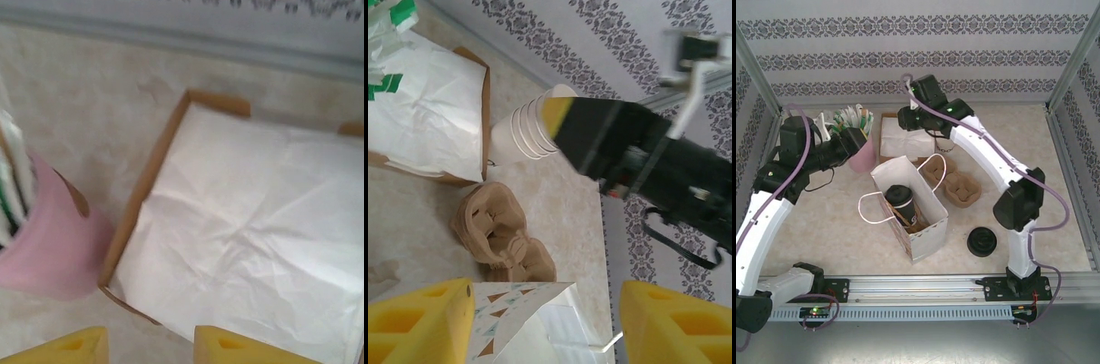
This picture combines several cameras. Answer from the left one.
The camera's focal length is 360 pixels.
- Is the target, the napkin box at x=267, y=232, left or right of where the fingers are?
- right
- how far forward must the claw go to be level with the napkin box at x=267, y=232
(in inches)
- 7.4 inches
